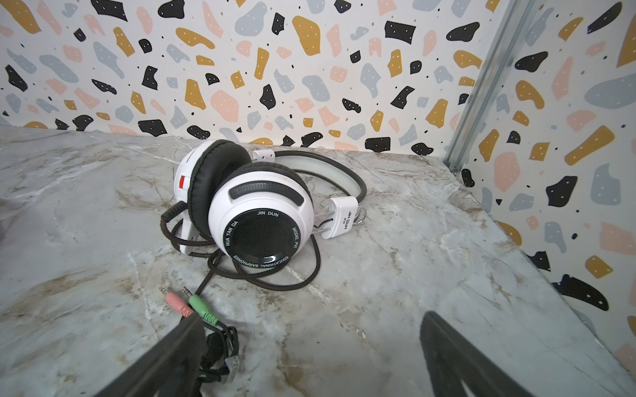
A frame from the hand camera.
> Would a straight-line move of 0.2m from the gripper's fingertips be too short to reach the white headphones at pixel 248,203?
a. No
b. Yes
a
> left or right: gripper position relative to the pink plug at pixel 173,299 in the image?
a. left
b. right
b
> Can you confirm whether the green-tipped audio plug at pixel 195,301 is to the right of the gripper?
a. No
b. Yes
a
> To get the white headphones at pixel 248,203 to the green-tipped audio plug at pixel 195,301, which way does it have to go in the frame: down or up?
a. down
b. up
a
